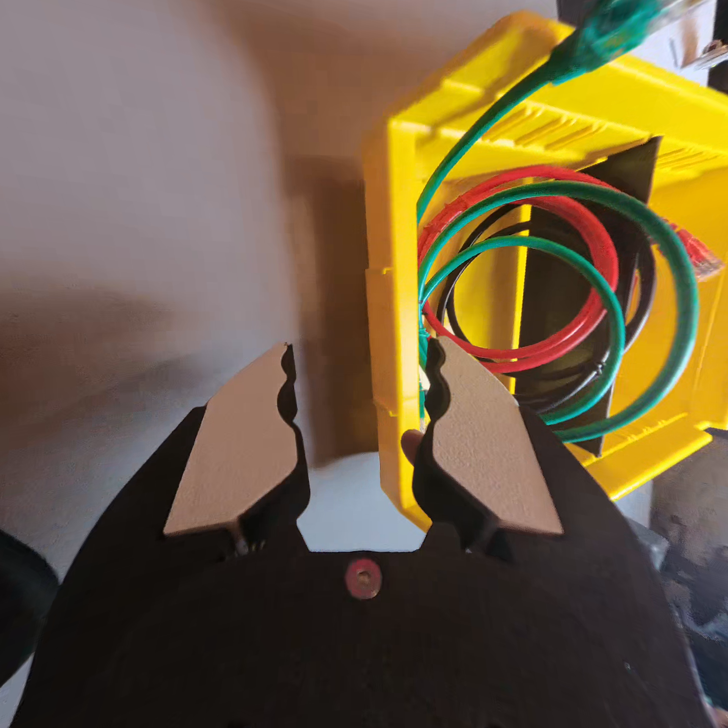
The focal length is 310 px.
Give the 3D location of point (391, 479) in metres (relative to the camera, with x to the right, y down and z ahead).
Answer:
(0.017, 0.071, 0.188)

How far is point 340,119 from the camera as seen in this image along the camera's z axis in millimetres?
168

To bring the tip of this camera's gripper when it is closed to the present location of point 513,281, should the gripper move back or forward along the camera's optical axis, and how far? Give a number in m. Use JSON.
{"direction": "forward", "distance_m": 0.105}

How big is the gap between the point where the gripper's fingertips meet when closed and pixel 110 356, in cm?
12.1

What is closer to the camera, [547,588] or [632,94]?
[547,588]

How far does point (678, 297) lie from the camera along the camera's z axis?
0.386 feet

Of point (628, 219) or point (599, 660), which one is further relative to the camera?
point (628, 219)

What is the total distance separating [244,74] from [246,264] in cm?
8.7

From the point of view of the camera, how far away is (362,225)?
18.6 cm

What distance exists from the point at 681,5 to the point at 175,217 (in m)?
0.184

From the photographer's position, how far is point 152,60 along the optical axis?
0.131 metres

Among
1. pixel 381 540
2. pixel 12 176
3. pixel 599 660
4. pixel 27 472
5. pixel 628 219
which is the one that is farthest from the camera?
pixel 381 540

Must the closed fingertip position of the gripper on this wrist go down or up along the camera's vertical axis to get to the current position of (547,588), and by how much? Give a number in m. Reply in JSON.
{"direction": "down", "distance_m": 0.046}

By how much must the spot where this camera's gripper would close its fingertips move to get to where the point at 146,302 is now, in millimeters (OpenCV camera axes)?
(-105, -21, 4)

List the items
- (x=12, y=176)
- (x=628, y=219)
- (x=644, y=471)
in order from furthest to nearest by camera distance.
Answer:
(x=644, y=471)
(x=628, y=219)
(x=12, y=176)

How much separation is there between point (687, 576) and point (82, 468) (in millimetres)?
3755

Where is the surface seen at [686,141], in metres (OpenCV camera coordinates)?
(0.186, -0.129, 0.176)

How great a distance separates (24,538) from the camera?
0.147 meters

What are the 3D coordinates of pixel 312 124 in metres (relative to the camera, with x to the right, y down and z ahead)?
(-0.027, -0.128, 0.163)

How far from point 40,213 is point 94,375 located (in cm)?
7.1

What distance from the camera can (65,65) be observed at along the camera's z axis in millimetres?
121

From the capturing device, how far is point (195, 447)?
3.04 inches

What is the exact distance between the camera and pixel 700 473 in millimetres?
2760

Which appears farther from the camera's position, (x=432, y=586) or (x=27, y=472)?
(x=27, y=472)

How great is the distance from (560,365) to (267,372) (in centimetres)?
19.9

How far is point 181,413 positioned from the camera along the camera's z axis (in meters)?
0.165

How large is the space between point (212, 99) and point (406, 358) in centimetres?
15.3
